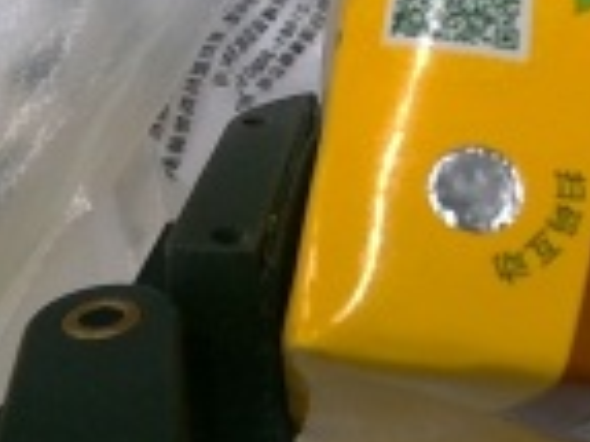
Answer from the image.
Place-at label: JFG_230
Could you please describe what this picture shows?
A yellow carton with a round silver foil spot and part of a QR code sits beside dark gripper parts, with clear plastic and printed text in the background.
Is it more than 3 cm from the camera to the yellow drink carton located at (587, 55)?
yes
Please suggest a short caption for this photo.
Yellow carton beside a dark gripper
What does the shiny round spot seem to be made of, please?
It seems to be made of silver foil.
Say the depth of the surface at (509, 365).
about 6.0 cm
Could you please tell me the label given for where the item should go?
The label given is JFG_230.
